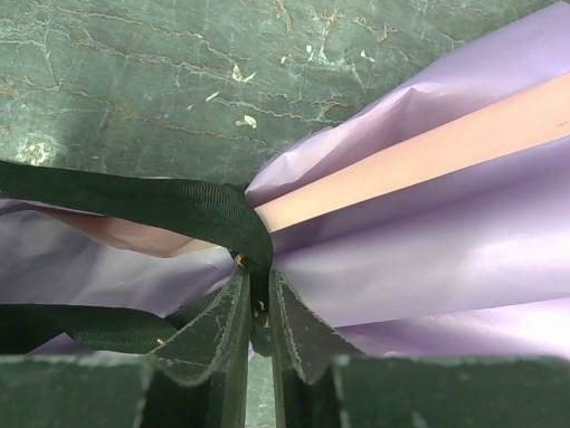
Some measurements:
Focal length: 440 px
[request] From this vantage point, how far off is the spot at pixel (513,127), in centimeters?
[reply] 13.6 centimeters.
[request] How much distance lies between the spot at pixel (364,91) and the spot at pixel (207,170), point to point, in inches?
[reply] 3.9 inches.
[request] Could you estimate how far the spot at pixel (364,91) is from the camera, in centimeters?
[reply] 24.7 centimeters.
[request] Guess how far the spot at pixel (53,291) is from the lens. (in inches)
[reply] 7.6 inches.
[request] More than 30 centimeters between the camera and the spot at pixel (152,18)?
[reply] No.
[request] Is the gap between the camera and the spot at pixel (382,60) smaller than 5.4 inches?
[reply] No.
